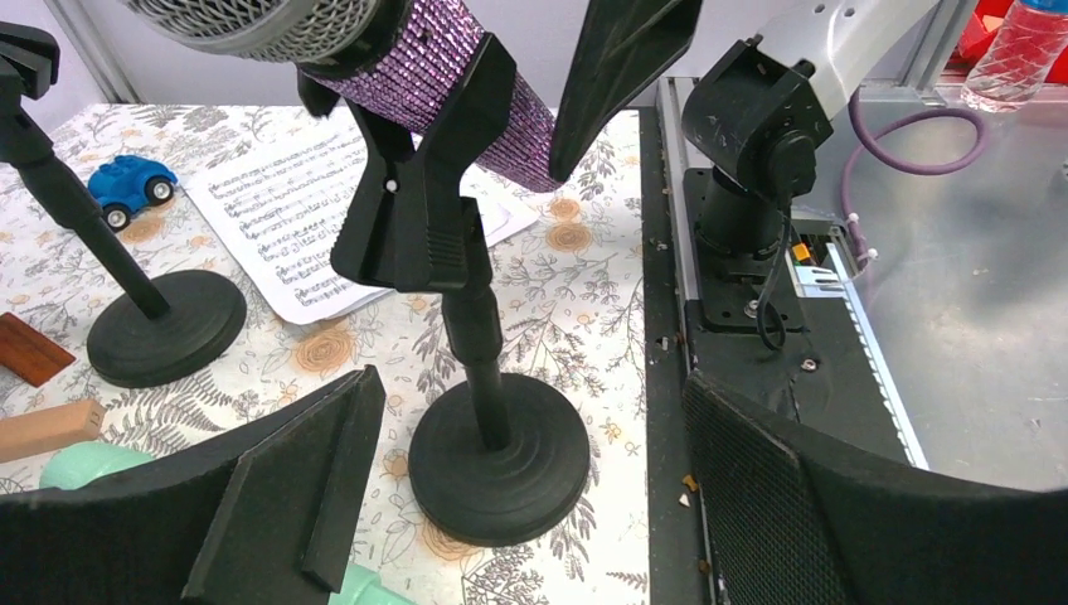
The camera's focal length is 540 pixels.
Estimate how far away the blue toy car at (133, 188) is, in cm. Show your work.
Physical size ≈ 5.6 cm
Edge pixels: (115, 158), (145, 206)
Size in the image = √((145 - 115)² + (206 - 158)²) = 57 px
Depth = focal length · physical size / size in the image = 540 · 5.6 / 57 = 53.1 cm
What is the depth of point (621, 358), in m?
0.384
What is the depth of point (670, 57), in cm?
18.3
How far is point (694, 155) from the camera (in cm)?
55.3
